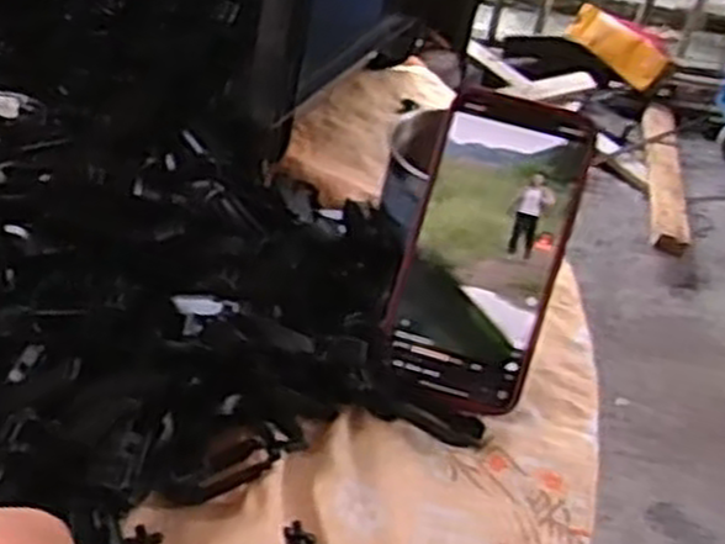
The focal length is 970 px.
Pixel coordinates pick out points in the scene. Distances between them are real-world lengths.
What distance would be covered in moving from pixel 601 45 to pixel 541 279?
243.3 centimetres

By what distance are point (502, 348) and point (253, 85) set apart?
200 millimetres

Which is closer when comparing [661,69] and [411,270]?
[411,270]

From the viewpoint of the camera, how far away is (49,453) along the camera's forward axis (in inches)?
15.87

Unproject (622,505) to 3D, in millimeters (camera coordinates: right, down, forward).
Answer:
(395, 358, 1551)

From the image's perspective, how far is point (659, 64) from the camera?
8.667 ft

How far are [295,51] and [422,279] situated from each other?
0.154 metres

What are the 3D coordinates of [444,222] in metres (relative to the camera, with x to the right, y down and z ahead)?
(0.043, -0.026, 0.519)

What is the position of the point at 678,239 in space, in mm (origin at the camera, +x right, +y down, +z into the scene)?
(655, -67, 2116)

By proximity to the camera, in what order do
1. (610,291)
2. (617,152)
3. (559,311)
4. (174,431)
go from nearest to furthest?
(174,431)
(559,311)
(610,291)
(617,152)

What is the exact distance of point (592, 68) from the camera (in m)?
2.736

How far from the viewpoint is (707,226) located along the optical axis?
2421 millimetres

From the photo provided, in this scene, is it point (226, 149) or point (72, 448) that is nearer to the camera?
point (72, 448)

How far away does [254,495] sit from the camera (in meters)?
0.445

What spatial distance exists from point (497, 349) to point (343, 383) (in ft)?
0.275

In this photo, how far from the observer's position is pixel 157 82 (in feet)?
1.898

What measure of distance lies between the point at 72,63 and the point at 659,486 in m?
1.350

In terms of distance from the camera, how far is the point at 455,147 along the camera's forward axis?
518 millimetres

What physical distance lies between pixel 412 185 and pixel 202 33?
0.191 meters

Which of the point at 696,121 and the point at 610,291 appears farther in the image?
the point at 696,121

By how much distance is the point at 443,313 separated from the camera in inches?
20.63

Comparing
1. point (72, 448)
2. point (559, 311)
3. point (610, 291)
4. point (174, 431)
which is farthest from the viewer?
point (610, 291)

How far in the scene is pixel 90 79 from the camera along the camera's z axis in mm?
613
